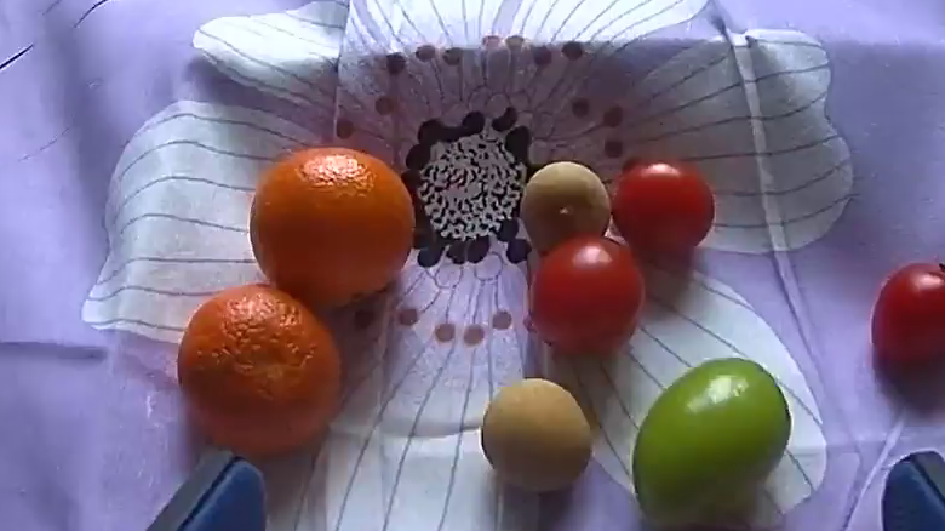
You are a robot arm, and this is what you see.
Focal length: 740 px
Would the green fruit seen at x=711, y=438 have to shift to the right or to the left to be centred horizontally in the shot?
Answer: left
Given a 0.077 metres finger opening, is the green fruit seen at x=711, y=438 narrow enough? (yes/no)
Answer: yes
